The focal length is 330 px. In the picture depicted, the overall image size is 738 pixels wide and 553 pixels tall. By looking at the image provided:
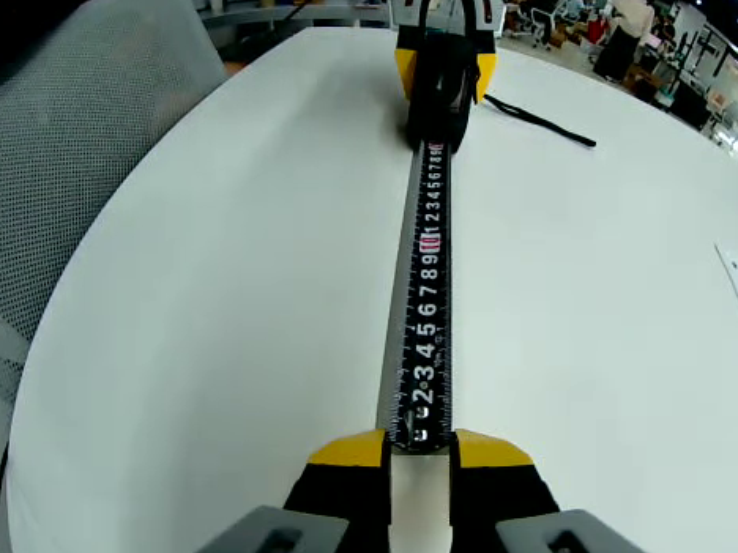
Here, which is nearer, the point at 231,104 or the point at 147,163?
the point at 147,163

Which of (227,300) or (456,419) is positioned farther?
(227,300)

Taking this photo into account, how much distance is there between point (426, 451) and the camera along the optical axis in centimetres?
11.7

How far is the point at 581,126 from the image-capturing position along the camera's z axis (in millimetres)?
305

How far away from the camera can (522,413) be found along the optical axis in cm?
13.4

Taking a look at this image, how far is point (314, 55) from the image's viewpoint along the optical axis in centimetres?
37.9

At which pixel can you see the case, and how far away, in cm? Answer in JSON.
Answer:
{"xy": [436, 115], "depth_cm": 21.8}

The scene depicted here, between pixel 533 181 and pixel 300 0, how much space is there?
42.92 inches

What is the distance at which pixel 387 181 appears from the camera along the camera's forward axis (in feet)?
0.725

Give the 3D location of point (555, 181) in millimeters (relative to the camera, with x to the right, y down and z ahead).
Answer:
(151, -79, 235)

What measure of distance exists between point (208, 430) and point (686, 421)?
26.5 cm

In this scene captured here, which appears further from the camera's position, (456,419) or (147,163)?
(147,163)

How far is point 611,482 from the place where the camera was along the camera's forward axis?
4.26 inches

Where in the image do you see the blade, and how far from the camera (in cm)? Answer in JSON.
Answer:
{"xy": [423, 314], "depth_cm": 15.4}

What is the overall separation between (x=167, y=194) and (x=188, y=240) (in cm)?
5.9

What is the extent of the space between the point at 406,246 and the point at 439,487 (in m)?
0.125

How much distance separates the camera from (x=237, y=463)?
0.121m

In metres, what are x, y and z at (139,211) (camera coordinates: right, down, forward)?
(-0.175, -0.046, 0.205)

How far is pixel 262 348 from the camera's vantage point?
152mm
